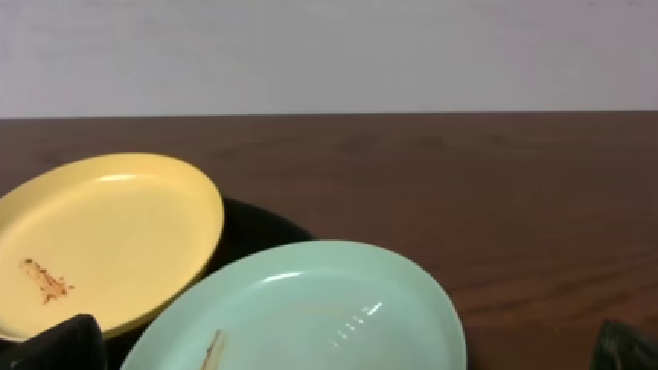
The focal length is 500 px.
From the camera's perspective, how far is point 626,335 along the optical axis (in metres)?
0.086

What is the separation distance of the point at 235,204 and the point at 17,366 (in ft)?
1.145

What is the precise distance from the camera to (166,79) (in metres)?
0.610

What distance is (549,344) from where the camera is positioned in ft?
0.977

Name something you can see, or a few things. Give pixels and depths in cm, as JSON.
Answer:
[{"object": "yellow plate", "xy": [86, 241], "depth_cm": 39.6}]

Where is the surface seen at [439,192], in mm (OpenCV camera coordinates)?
(104, 7, 460)

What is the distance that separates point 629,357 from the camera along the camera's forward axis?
0.083m

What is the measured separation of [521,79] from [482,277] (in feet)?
1.144

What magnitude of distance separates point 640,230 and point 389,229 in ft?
0.662

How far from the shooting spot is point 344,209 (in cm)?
44.4

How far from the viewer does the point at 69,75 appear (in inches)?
23.91

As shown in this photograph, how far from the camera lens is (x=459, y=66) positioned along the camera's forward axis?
1.979ft

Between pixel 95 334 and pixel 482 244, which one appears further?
pixel 482 244

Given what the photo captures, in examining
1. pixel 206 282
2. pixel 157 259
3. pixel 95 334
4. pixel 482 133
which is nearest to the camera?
pixel 95 334

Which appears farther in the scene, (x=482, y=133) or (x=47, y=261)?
(x=482, y=133)

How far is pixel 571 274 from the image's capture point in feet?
1.147

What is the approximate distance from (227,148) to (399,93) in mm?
224

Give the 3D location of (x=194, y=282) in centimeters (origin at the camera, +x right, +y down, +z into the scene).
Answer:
(-8.6, 6.2, 31.8)
